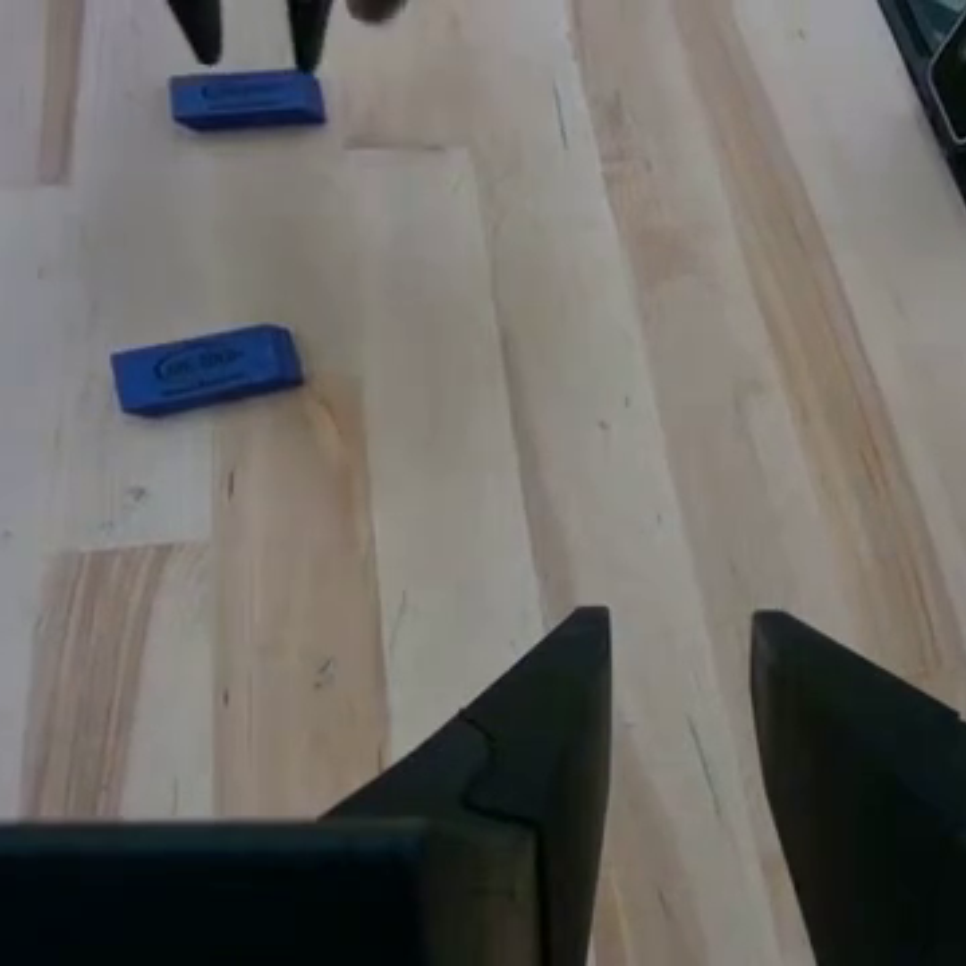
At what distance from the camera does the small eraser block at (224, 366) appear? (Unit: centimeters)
24.9 cm
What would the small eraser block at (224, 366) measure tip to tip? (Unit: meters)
0.049 m
